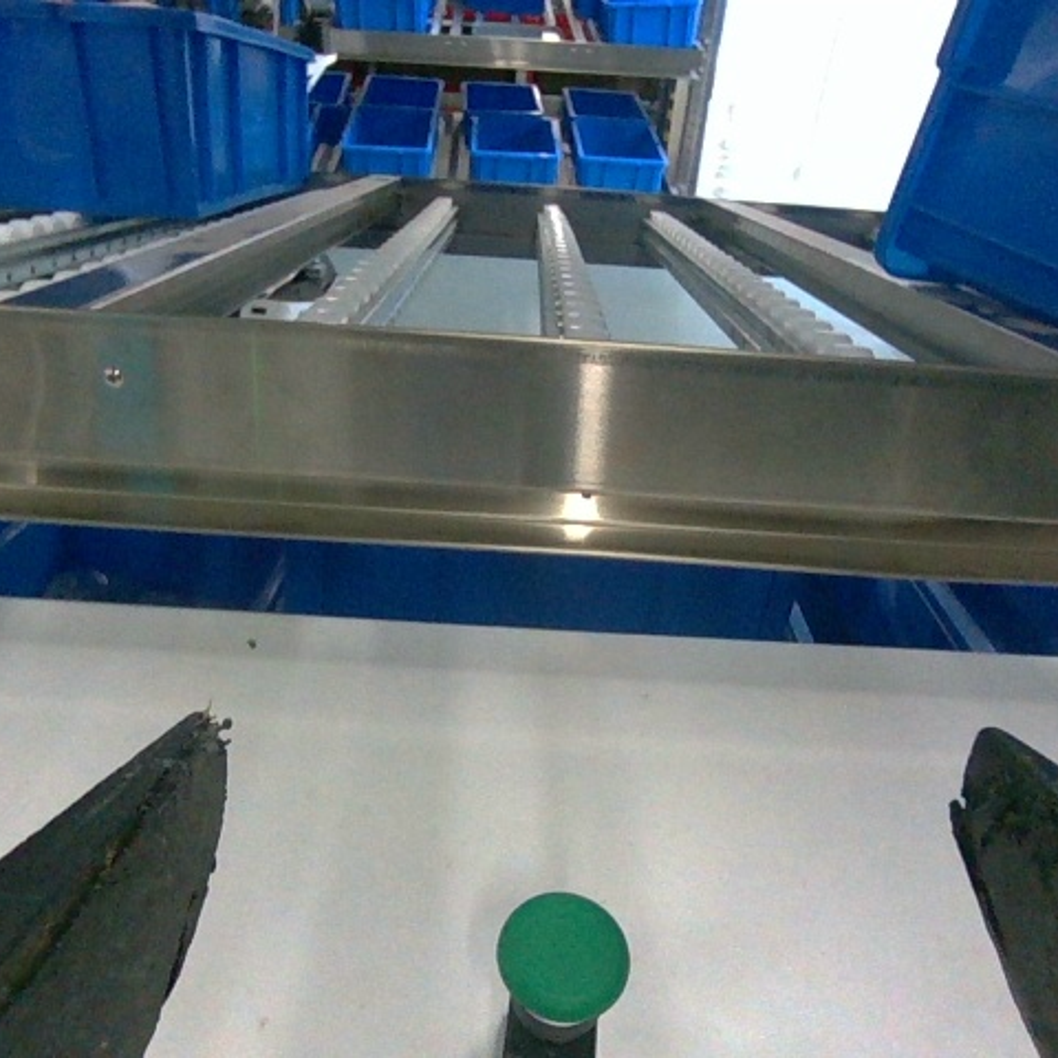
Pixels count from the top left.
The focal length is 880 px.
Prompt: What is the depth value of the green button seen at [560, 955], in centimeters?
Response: 24.9 cm

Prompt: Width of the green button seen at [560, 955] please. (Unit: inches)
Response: 1.4 in

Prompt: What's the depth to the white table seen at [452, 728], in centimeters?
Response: 41.9 cm

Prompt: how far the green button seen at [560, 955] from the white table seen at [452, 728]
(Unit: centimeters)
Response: 17.8 cm

